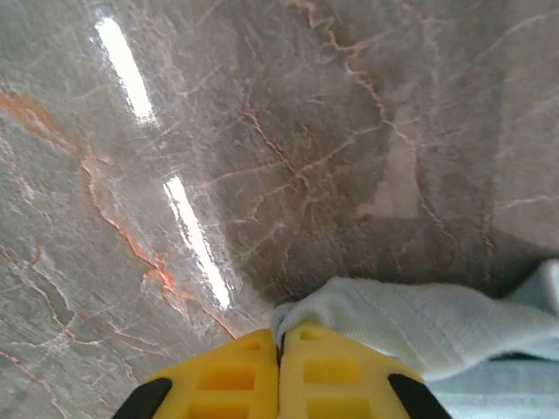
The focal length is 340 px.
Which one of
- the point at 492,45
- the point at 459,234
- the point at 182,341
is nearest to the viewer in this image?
the point at 492,45

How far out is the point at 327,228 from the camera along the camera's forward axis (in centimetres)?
8.6

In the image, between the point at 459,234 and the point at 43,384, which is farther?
the point at 43,384

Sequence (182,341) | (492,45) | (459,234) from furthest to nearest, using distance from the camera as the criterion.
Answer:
(182,341) → (459,234) → (492,45)

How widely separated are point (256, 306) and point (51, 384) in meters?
0.088

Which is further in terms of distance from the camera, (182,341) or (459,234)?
(182,341)

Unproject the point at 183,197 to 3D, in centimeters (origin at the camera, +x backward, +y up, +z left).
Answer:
(-8.3, 0.3, 2.2)

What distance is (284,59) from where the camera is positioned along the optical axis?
0.067 m

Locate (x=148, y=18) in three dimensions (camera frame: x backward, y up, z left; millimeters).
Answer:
(-64, 36, 24)

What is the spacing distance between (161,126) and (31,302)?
0.074m

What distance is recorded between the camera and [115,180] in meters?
0.081

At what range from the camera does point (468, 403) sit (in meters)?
0.101

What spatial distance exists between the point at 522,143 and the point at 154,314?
106mm

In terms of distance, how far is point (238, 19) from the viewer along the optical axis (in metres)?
0.064

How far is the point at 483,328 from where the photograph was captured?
0.291 ft

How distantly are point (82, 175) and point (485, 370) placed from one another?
12.1 centimetres

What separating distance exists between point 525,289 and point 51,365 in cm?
15.3

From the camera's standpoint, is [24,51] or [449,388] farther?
[449,388]

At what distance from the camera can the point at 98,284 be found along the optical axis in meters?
0.099

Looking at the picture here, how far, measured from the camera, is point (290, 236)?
3.47 inches

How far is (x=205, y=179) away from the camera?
81mm

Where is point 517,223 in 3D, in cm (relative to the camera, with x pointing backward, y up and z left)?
(-8.4, -0.3, -6.0)

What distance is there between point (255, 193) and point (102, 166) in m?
0.036
